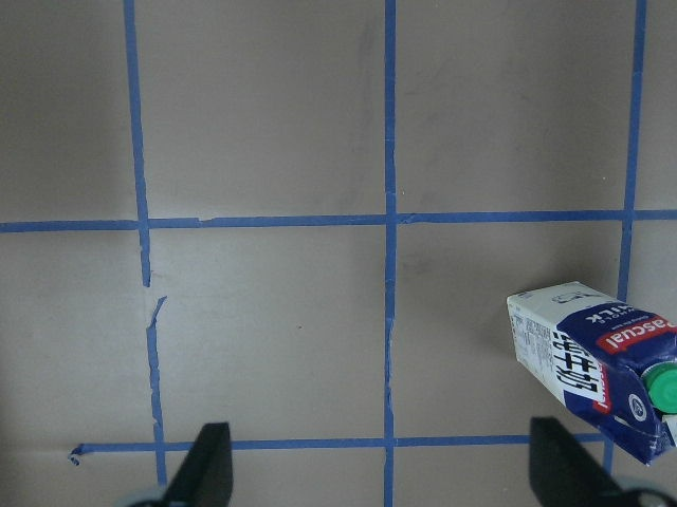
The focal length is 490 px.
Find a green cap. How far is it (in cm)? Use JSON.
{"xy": [661, 375], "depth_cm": 31.6}
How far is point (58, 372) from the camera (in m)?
0.51
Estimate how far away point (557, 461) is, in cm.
12.6
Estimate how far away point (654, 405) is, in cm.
31.8
